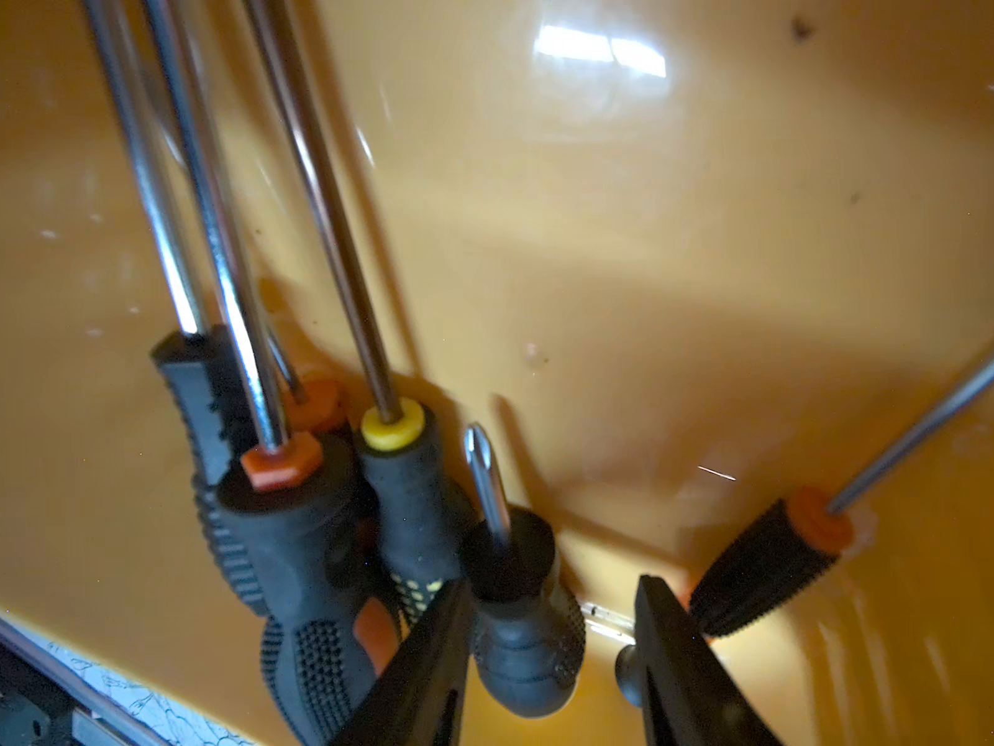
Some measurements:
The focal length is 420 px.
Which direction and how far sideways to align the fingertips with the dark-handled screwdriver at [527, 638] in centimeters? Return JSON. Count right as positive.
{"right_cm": -0.7}
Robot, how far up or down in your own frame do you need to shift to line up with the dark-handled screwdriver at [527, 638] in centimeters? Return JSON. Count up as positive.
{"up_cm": -1.6}
